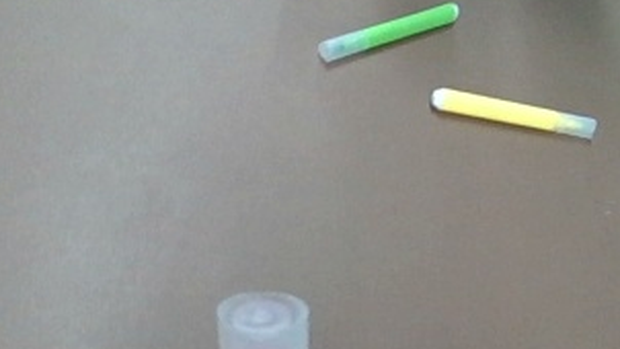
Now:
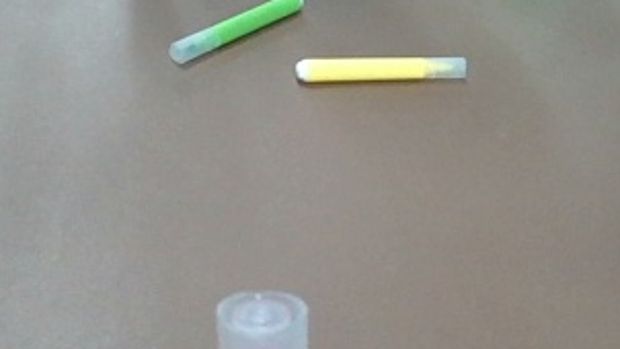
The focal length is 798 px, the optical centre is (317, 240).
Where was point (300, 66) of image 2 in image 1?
[437, 94]
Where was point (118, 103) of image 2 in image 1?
[260, 93]
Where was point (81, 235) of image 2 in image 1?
[202, 231]
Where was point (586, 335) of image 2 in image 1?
out of view
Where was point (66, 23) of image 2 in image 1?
out of view
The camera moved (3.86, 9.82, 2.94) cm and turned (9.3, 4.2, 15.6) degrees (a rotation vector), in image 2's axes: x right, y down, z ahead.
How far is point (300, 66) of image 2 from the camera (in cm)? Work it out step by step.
In image 1: (437, 94)
Lens distortion: small
Without the rotation = (437, 94) rotated by (-9.3, -4.2, -15.6) degrees = (351, 206)
Disparity in y = 206 - 66 = 140 px
Pixels from centre = 206 - 240 = -34 px
Depth = (focal length × move down - pixels from centre × move ahead) / disparity = (798 × 9.82 - (-34) × 2.94) / 140 = (7836.36 - (-99.96)) / 140 = 7936.32 / 140 = 56.7 cm
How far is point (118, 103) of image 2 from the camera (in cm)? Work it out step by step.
In image 1: (260, 93)
Lens distortion: small
Without the rotation = (260, 93) rotated by (-9.3, -4.2, -15.6) degrees = (183, 250)
Disparity in y = 250 - 103 = 147 px
Pixels from centre = 250 - 240 = 10 px
Depth = (focal length × move down - pixels from centre × move ahead) / disparity = (798 × 9.82 - 10 × 2.94) / 147 = (7836.36 - 29.4) / 147 = 7806.96 / 147 = 53.1 cm
